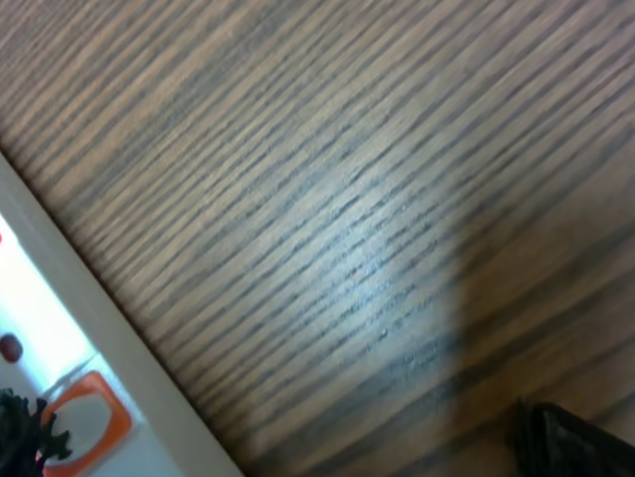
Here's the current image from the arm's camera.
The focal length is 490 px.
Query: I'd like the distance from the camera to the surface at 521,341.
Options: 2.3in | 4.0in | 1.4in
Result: 4.0in
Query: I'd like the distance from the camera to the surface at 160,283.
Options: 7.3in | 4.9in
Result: 4.9in
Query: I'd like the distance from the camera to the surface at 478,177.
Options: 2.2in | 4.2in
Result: 4.2in
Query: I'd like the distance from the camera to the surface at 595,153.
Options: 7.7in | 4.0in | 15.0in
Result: 4.0in
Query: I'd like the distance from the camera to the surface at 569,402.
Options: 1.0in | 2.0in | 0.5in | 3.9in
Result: 3.9in
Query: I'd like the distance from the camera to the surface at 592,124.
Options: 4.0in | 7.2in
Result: 4.0in
